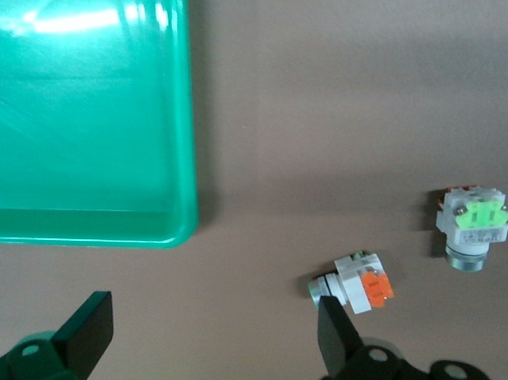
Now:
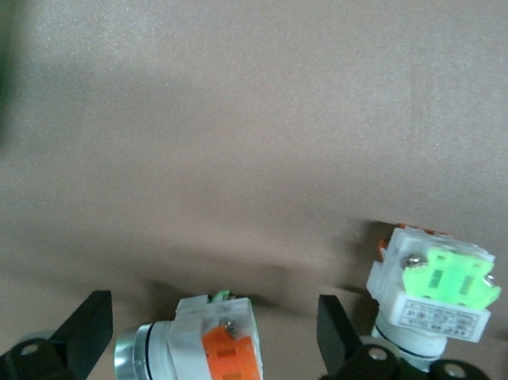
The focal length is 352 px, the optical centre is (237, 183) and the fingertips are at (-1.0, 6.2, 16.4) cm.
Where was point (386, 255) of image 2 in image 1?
[443, 208]
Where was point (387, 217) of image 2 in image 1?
[439, 186]
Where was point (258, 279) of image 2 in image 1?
[374, 240]
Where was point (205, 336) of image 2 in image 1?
[362, 277]
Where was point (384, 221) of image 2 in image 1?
[438, 189]
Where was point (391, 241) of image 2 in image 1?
[445, 200]
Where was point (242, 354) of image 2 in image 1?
[382, 282]
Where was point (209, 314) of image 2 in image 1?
[358, 266]
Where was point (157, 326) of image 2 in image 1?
[330, 276]
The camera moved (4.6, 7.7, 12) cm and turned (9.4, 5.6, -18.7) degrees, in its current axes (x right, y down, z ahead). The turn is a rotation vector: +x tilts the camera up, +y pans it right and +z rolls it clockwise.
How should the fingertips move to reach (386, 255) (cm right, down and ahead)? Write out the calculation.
In image 1: (443, 208)
Lens distortion: small
With the camera's turn undone = (443, 208) rotated by (-9.4, -5.6, 18.7) degrees = (379, 323)
Disparity in y = 323 - 255 = 68 px
Pixels from centre = 323 - 183 = 140 px
Depth = (focal length * move down - pixels from centre * move ahead) / disparity = (352 * 7.7 - 140 * 12) / 68 = (2710.4 - 1680) / 68 = 1030.4 / 68 = 15.2 cm
Right of the camera = (x - centre x) * depth / focal length = (386 - 237) * 15.2 / 352 = 6.4 cm
Down from the camera = (y - centre y) * depth / focal length = (255 - 183) * 15.2 / 352 = 3.1 cm
From the fingertips = (right, down, depth) - fingertips = (6.4, 3.1, 15.2) - (-1.0, 6.2, 16.4) = (7.4, -3.1, -1.2) cm
Would closing now pinch that exact spot? no
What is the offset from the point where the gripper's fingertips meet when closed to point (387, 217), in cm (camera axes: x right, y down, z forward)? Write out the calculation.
In image 1: (439, 186)
Lens distortion: small
With the camera's turn undone = (439, 186) rotated by (-9.4, -5.6, 18.7) degrees = (381, 300)
Disparity in y = 300 - 217 = 83 px
Pixels from centre = 300 - 183 = 117 px
Depth = (focal length * move down - pixels from centre * move ahead) / disparity = (352 * 7.7 - 117 * 12) / 83 = (2710.4 - 1404) / 83 = 1306.4 / 83 = 15.7 cm
Right of the camera = (x - centre x) * depth / focal length = (387 - 237) * 15.7 / 352 = 6.7 cm
Down from the camera = (y - centre y) * depth / focal length = (217 - 183) * 15.7 / 352 = 1.5 cm
From the fingertips = (right, down, depth) - fingertips = (6.7, 1.5, 15.7) - (-1.0, 6.2, 16.4) = (7.7, -4.7, -0.7) cm
Would closing now pinch that exact spot? no
